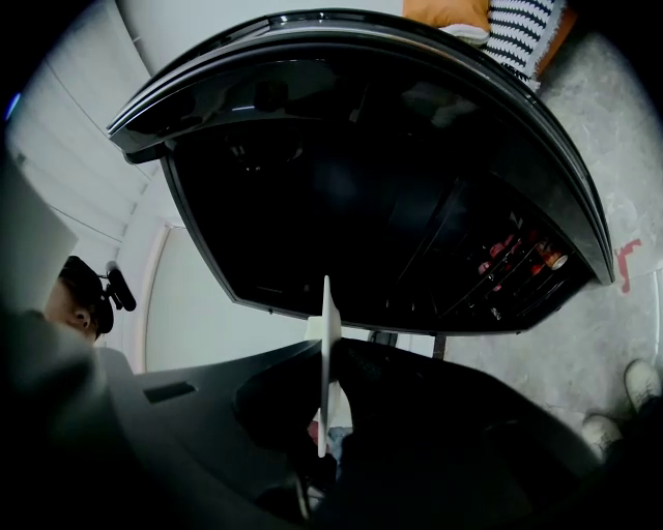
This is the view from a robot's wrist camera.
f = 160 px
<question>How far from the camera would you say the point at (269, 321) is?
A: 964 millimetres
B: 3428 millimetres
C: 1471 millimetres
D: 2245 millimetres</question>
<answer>A: 964 millimetres</answer>
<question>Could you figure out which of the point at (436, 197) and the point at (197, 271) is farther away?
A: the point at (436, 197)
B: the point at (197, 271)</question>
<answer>B: the point at (197, 271)</answer>
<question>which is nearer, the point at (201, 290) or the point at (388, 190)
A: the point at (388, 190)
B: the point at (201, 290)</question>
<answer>A: the point at (388, 190)</answer>
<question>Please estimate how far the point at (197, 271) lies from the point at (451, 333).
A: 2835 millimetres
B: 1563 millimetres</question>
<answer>B: 1563 millimetres</answer>
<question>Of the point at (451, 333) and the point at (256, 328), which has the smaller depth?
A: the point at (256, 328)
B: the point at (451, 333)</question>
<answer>B: the point at (451, 333)</answer>
